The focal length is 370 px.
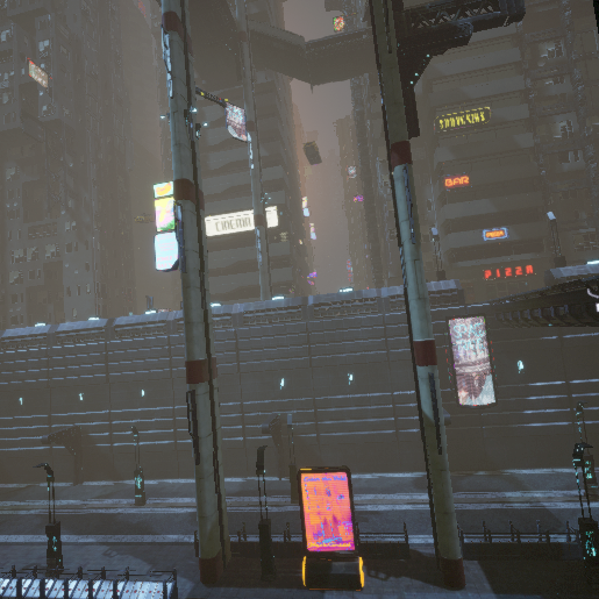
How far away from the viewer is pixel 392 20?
17665 mm

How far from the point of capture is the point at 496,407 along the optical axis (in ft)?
89.2

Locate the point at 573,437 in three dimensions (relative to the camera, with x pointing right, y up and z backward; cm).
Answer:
(1920, -971, -2645)

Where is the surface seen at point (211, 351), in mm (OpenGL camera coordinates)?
(-4587, -2710, -19099)

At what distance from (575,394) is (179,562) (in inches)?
1081

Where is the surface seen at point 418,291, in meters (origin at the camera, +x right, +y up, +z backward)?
(5.17, 0.35, -16.42)

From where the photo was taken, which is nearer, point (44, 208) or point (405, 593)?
point (405, 593)

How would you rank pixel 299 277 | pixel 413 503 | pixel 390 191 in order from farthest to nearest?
pixel 299 277, pixel 390 191, pixel 413 503

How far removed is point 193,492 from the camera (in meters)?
27.5

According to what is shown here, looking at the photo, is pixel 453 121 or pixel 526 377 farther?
pixel 453 121

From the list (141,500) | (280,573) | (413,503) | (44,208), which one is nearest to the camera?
(280,573)

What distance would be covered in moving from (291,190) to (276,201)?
6610mm

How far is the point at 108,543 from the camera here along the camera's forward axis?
69.3ft

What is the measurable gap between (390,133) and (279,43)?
90.5 ft

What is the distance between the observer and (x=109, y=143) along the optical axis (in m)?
57.4

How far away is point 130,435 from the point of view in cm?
3139

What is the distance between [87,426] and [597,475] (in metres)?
38.8

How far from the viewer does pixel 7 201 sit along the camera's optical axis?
52.2 meters

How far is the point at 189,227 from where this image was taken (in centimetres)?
1830

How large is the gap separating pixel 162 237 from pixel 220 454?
11.6 m

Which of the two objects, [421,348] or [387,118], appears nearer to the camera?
[421,348]

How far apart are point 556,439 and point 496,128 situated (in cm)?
2968

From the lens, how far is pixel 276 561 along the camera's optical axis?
18.2m
